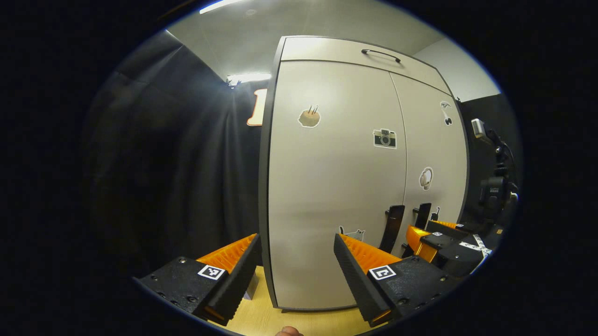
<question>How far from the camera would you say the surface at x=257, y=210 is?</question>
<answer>~835mm</answer>
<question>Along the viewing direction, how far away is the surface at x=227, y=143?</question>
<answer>~846mm</answer>
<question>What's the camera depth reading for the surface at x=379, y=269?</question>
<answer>~62mm</answer>
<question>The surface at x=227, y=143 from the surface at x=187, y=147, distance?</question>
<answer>~302mm</answer>
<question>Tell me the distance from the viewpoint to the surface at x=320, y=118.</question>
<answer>~244mm</answer>
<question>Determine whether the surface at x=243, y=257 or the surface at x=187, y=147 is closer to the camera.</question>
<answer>the surface at x=243, y=257</answer>
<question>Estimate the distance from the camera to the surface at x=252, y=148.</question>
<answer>~842mm</answer>
